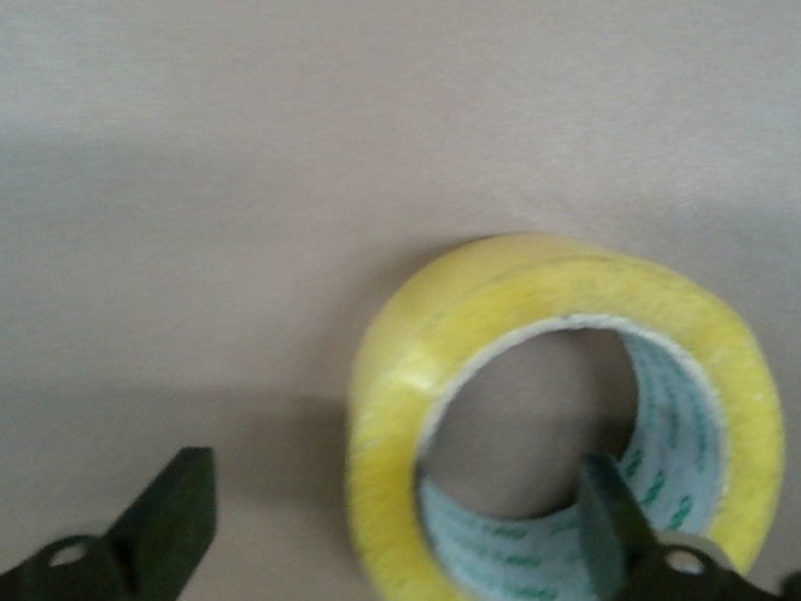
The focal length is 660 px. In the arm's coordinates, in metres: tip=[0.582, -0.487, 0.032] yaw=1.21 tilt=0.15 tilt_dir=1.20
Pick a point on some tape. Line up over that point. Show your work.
Tape: pixel (461, 576)
Going straight down, the gripper lands at: (397, 493)
Offset right in the picture ≈ 0.014 m
Offset up in the picture ≈ -0.017 m
Picture right, in the arm's axes = (cos(yaw), sin(yaw)) = (cos(1.21), sin(1.21)) = (0.353, 0.936)
Picture up, in the arm's axes = (-sin(yaw), cos(yaw)) = (-0.936, 0.353)
Move = offset right × picture right + offset up × picture up = 0.014 × (0.353, 0.936) + (-0.017) × (-0.936, 0.353) = (0.021, 0.007) m
Target = tip + move = (0.582, -0.487) + (0.021, 0.007) = (0.603, -0.480) m
Length of the move = √(0.021² + 0.007²) = 0.022 m
Lined up already (within 0.02 m)? 0.022 ≥ 0.02, so no
